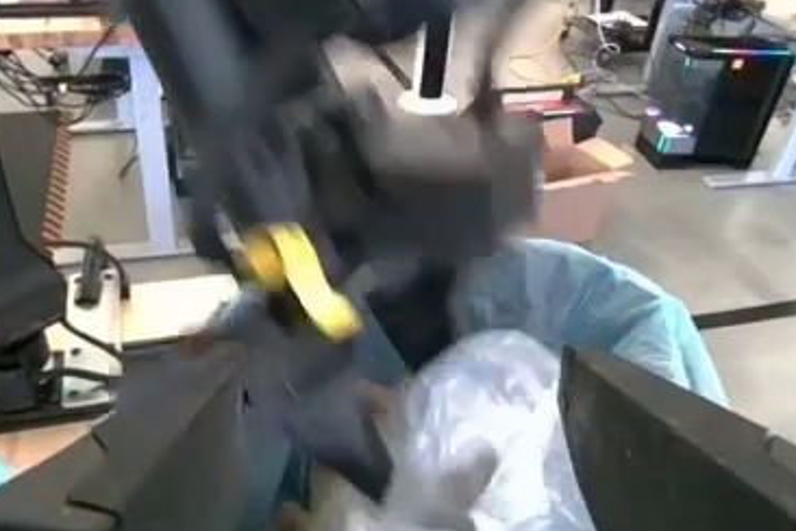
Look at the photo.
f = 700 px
[INFO] the light blue liner bag @ column 640, row 327 side relative to gripper (left/right): right
[INFO] the light blue liner bag @ column 640, row 327 z-depth: 33 cm
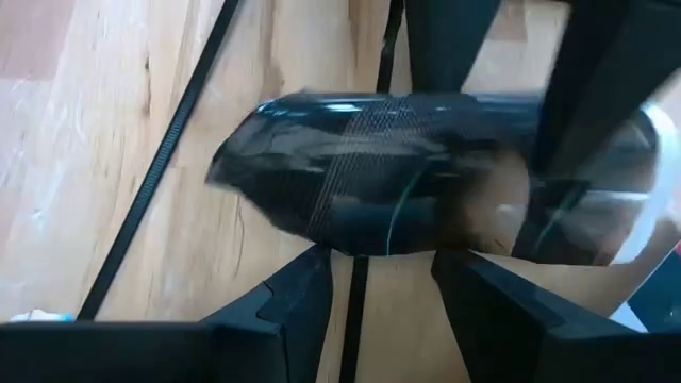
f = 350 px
[INFO] the shiny black packet @ column 404, row 181 z-depth: 10 cm
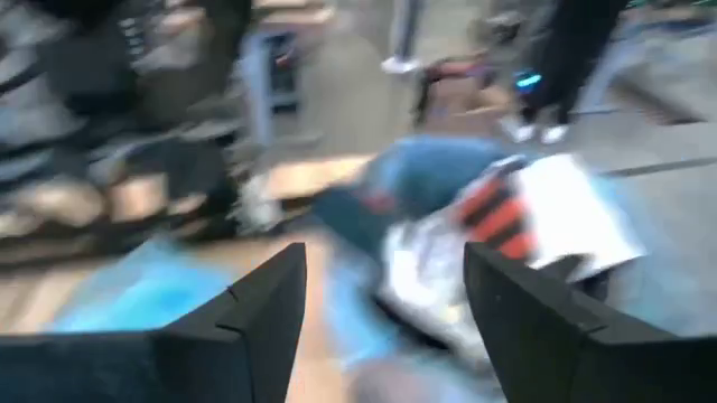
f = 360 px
[INFO] the packet @ column 492, row 218 z-depth: 29 cm
